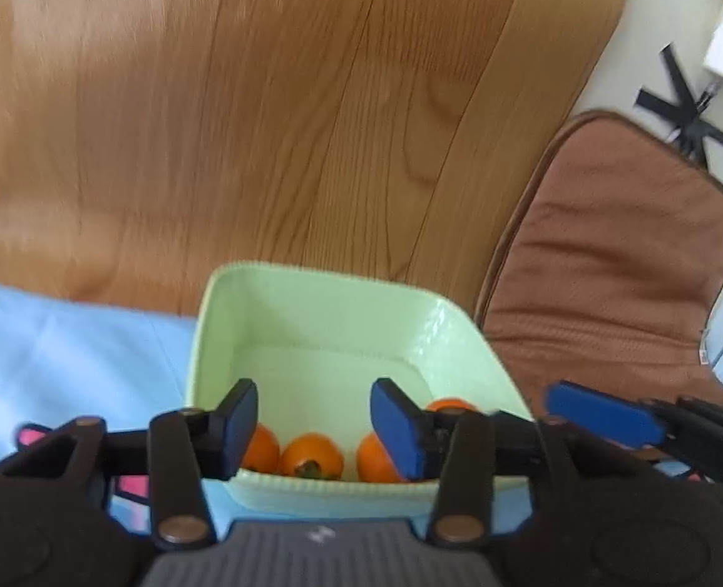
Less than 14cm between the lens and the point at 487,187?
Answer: Nope
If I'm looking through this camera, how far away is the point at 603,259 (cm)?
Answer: 39.3cm
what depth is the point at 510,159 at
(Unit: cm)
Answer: 34.2cm
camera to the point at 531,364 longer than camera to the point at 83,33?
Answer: Yep
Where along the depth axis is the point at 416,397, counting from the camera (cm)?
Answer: 30.8cm
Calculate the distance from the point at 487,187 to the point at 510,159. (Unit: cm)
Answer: 2.9cm
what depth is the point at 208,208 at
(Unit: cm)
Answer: 32.2cm
